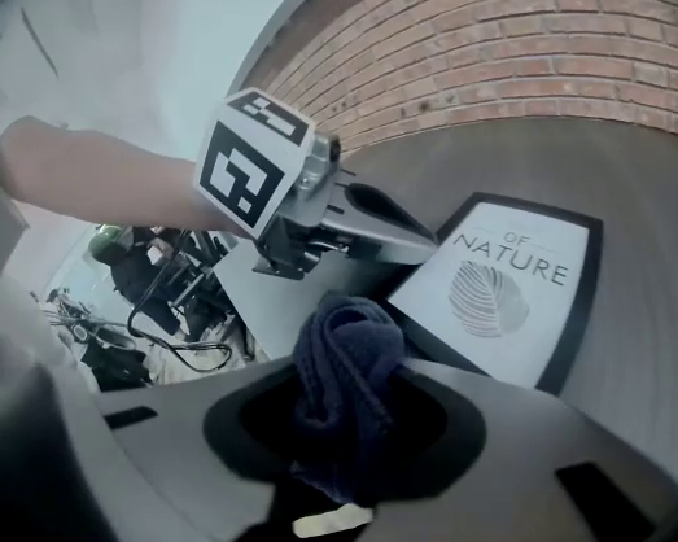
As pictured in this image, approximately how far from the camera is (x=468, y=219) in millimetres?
192

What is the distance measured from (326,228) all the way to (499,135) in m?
0.523

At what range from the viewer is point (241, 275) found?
1.276 ft

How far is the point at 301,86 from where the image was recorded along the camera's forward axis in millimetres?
724

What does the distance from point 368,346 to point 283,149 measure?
0.356 feet

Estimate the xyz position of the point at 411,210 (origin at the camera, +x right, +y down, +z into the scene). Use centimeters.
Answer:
(10.6, -8.8, 26.9)

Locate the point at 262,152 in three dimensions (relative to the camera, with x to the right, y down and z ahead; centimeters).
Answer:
(-4.1, -6.2, 9.0)

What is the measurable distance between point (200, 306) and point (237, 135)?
1318 millimetres

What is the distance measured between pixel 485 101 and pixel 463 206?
1.804 feet

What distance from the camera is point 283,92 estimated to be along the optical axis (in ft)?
2.649

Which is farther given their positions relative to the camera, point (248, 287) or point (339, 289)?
point (248, 287)

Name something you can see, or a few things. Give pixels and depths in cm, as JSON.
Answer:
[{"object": "bunched dark blue cloth", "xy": [345, 366], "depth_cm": 8.3}]

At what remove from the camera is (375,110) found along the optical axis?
2.108 feet

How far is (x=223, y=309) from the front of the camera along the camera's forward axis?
3.865 ft

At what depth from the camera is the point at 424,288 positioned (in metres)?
0.164

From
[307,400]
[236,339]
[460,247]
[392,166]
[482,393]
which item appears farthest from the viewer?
[236,339]

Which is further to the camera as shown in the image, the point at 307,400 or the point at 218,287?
the point at 218,287

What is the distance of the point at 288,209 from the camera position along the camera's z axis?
0.389 ft
